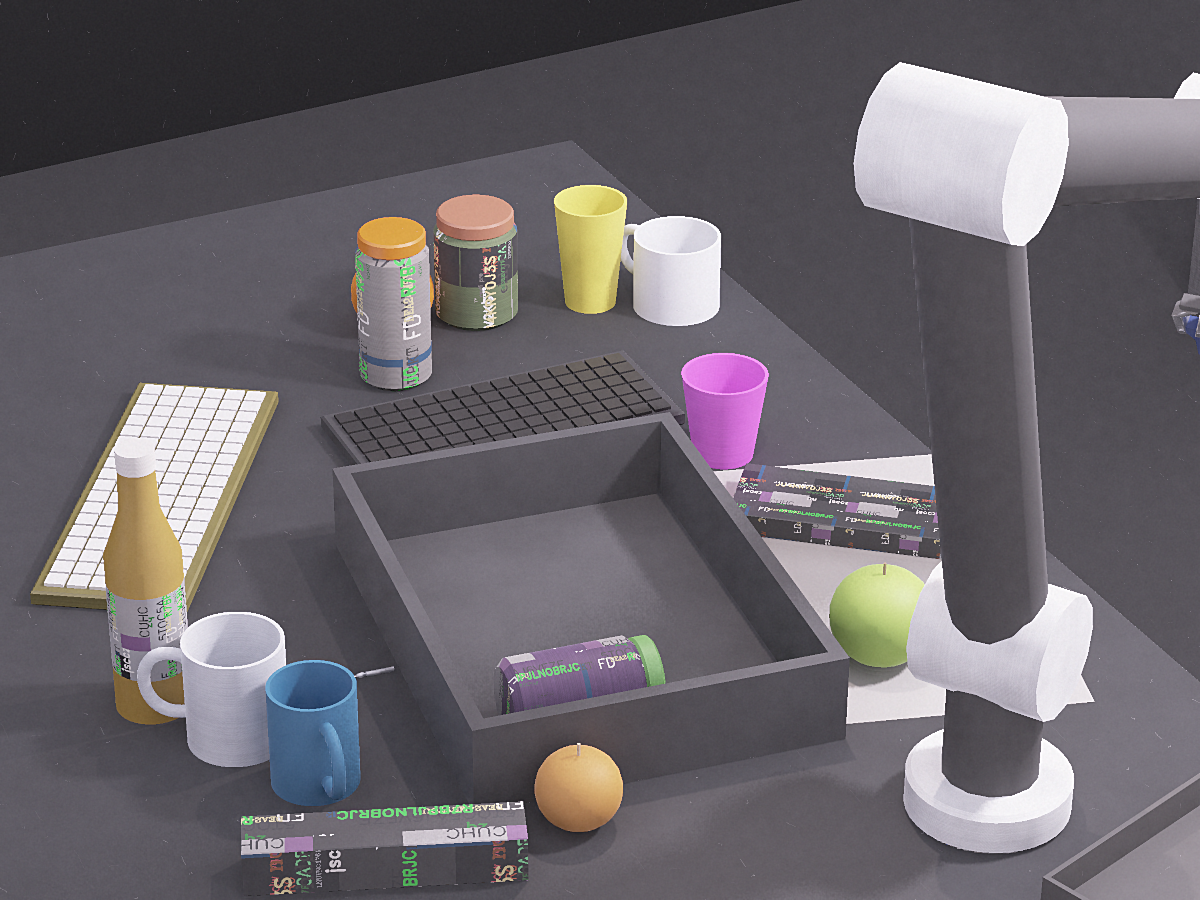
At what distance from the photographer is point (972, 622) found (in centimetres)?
228.9

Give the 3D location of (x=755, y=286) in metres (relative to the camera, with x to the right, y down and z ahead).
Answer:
(0.219, -0.230, 4.544)

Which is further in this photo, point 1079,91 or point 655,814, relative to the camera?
point 1079,91

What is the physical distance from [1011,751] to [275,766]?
0.55m

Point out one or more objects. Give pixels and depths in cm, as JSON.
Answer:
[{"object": "cup", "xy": [724, 406], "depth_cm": 280.5}, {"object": "jar", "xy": [393, 304], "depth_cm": 291.6}]

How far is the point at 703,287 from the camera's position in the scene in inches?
120.83

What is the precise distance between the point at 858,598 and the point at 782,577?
63mm

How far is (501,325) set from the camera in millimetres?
3078

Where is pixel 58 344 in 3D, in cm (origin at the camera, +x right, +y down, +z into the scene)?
(-51.0, -9.9, 304.4)

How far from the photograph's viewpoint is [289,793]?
2.42 m

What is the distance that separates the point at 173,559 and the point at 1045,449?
6.315 feet

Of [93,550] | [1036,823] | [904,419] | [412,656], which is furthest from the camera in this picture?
[904,419]

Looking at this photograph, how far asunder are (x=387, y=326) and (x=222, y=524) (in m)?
0.28

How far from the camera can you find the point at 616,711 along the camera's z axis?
240.8cm

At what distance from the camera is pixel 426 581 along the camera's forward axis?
2682mm

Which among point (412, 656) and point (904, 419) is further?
point (904, 419)

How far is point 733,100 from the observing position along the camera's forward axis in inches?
200.63

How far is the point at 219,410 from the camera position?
290.2cm
